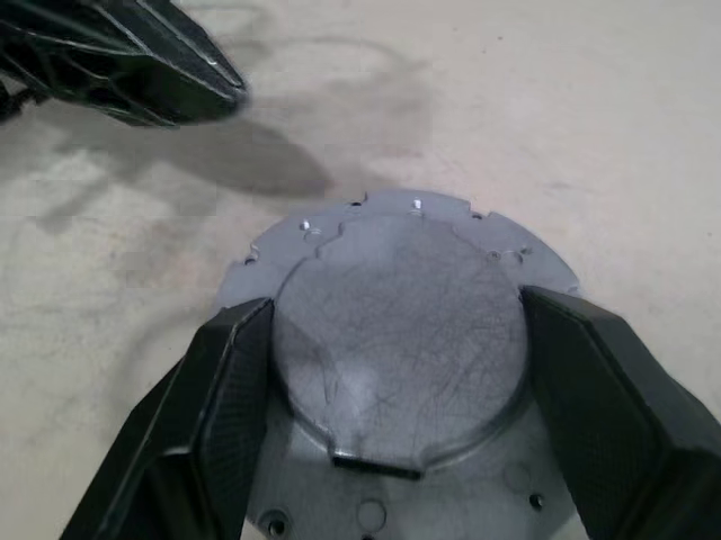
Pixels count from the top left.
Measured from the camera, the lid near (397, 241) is 11.2 cm away.
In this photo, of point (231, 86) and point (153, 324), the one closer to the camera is point (231, 86).
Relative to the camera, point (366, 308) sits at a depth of 10.1 cm.
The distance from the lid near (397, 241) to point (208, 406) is 6.3 cm.
